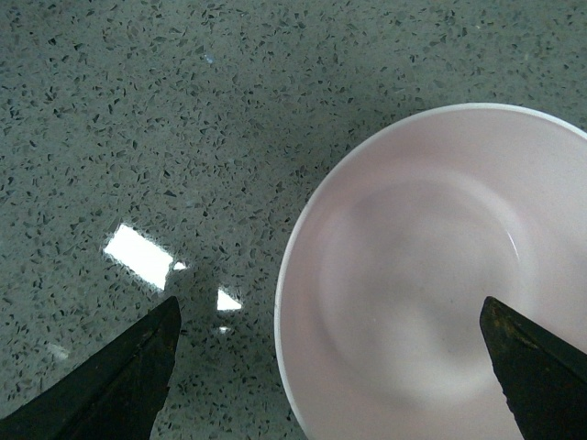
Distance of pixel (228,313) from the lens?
The depth of pixel (228,313) is 5.3 inches.

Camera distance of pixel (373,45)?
Pixel (373,45) is at a depth of 5.5 inches.

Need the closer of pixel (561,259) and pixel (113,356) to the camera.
In the comparison between pixel (561,259) and pixel (113,356), the closer to the camera is pixel (113,356).

